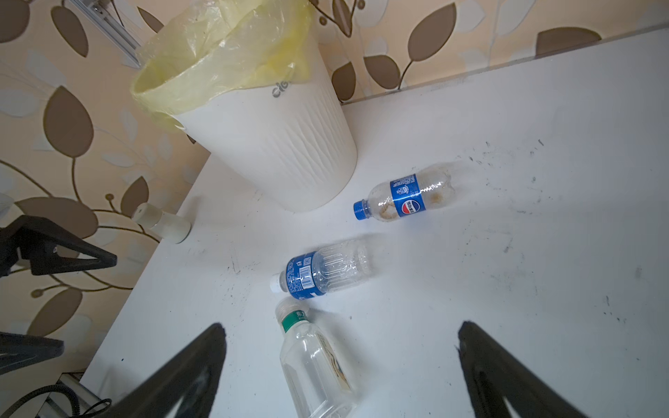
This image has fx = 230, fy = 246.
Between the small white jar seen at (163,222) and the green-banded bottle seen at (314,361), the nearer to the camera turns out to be the green-banded bottle.
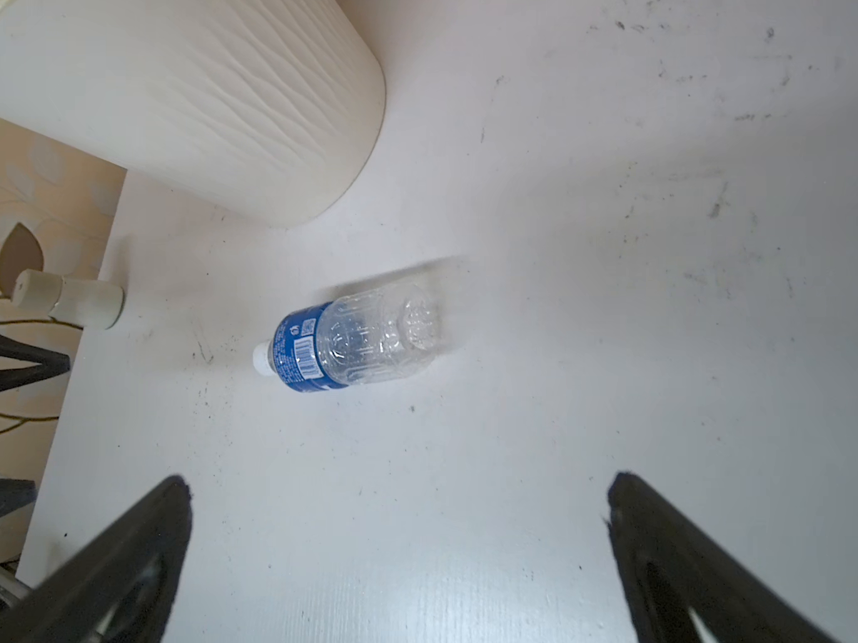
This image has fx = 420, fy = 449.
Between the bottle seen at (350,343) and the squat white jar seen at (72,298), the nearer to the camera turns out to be the bottle.
